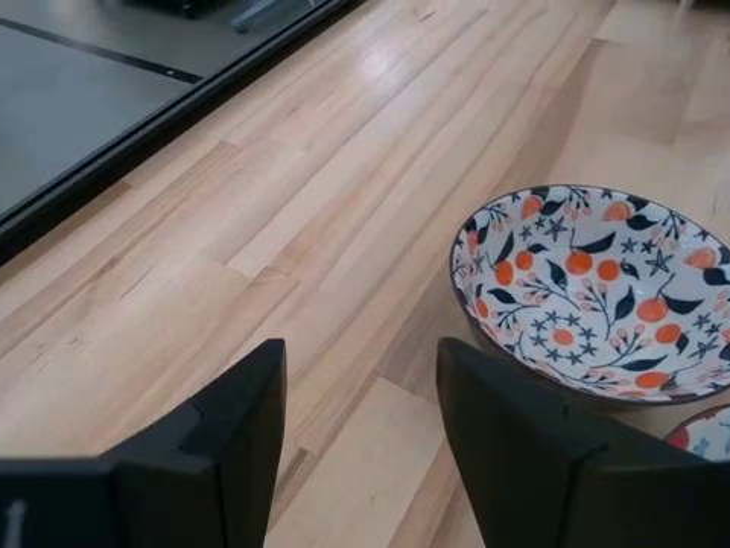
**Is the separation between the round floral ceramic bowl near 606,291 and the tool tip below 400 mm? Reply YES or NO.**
YES

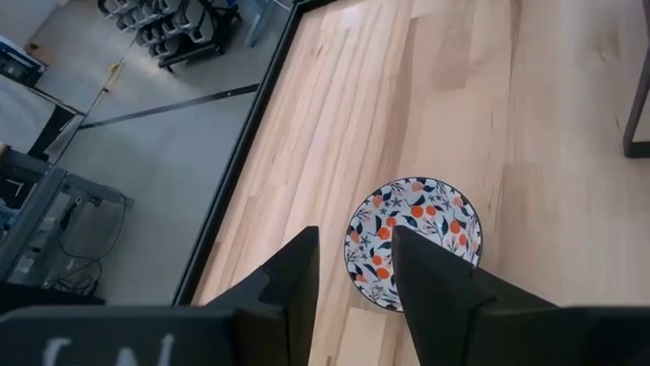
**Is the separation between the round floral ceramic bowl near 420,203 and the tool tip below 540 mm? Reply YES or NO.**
YES

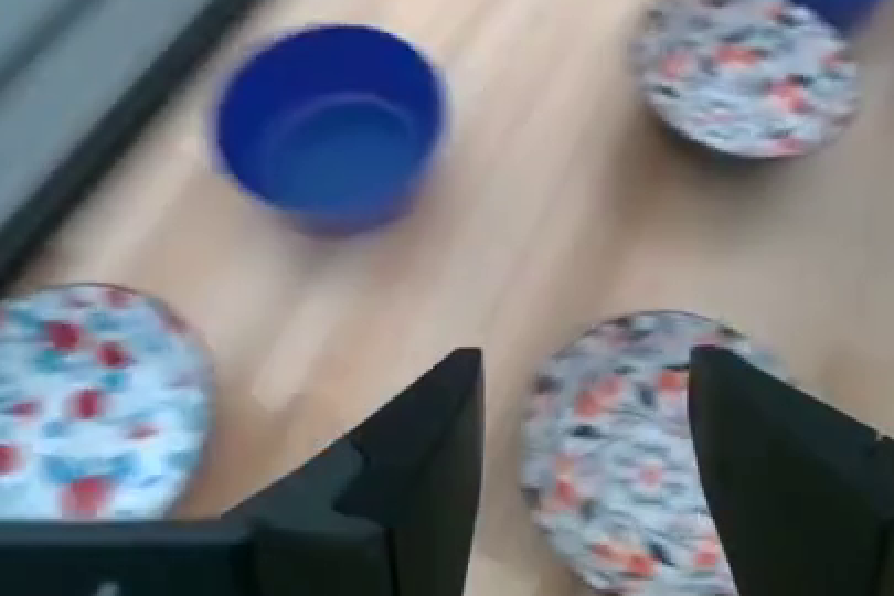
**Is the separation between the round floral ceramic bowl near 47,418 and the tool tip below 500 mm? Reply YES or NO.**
YES

